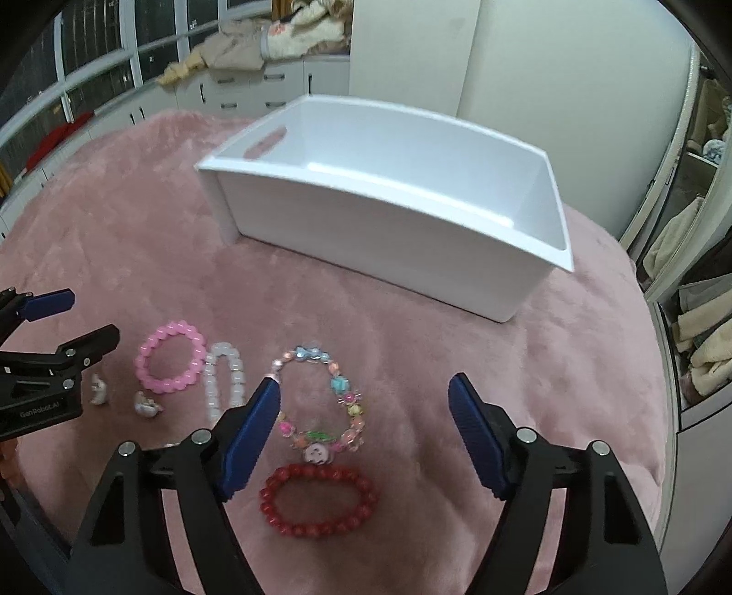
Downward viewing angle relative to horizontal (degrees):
56
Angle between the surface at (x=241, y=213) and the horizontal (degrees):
87
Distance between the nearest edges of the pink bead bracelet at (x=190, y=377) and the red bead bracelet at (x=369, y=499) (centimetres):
9.9
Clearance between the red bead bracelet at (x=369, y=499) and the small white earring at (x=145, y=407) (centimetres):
10.4
